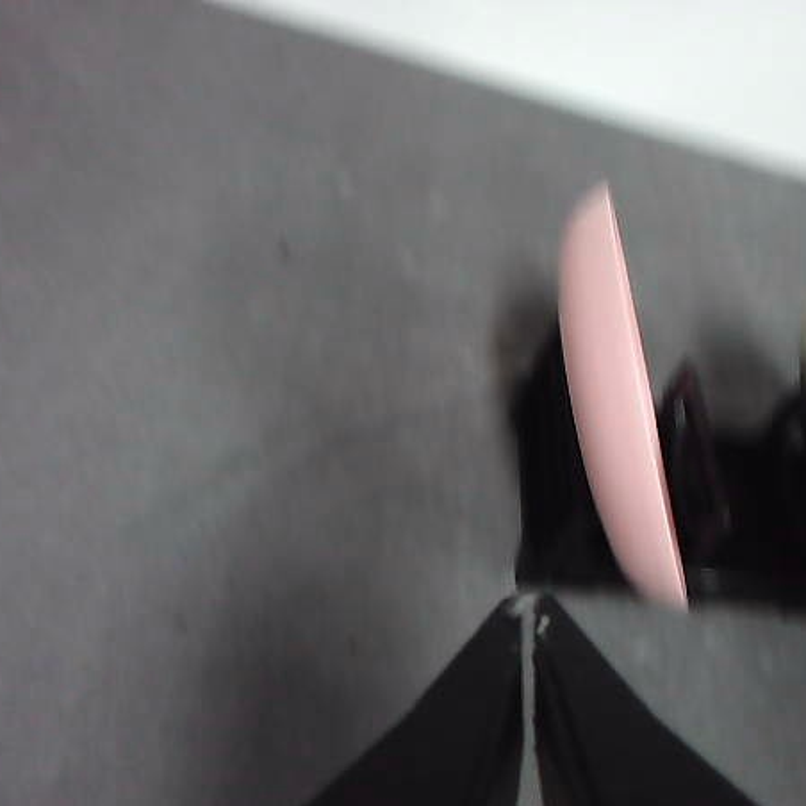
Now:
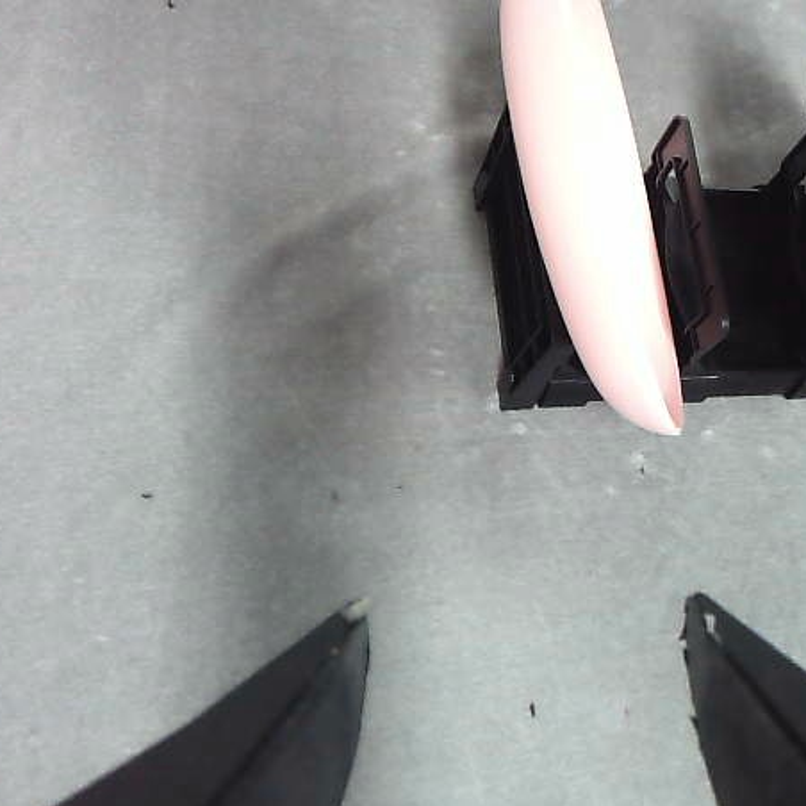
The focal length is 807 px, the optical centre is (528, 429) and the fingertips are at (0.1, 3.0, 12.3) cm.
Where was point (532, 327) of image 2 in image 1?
[553, 518]
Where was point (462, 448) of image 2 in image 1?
[478, 615]
